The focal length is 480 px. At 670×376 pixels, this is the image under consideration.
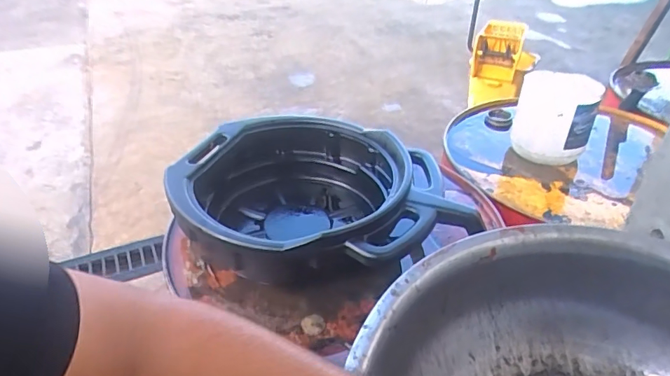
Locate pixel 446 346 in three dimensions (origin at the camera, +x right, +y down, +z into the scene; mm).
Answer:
(138, 197, 592)

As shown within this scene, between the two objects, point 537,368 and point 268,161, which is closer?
point 537,368

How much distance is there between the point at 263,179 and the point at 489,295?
0.515m

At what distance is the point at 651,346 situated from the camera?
59.3cm

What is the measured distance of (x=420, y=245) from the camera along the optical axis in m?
0.694

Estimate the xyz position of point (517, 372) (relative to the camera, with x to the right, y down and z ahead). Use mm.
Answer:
(228, 232, 598)

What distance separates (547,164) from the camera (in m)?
1.086

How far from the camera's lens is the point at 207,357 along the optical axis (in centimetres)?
30.5

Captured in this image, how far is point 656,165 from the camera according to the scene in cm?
62.8

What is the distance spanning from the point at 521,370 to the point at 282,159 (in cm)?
57.2

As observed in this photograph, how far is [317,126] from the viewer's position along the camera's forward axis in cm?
95.2

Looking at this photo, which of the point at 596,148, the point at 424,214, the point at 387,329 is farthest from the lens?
the point at 596,148

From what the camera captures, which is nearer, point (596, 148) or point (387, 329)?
point (387, 329)

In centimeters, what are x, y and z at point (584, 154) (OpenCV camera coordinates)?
(57.6, -7.8, 110.8)

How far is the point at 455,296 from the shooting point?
0.586 m

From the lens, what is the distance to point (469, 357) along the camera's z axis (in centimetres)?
59.6

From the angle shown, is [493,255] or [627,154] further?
[627,154]

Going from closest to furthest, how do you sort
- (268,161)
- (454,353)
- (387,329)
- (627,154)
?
(387,329) → (454,353) → (268,161) → (627,154)

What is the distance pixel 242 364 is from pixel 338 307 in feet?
1.324

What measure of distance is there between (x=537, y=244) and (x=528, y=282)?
5.6 cm

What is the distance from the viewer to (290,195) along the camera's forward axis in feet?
3.193

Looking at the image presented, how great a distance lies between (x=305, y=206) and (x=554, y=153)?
0.572 m

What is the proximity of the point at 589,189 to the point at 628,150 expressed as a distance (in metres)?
0.435
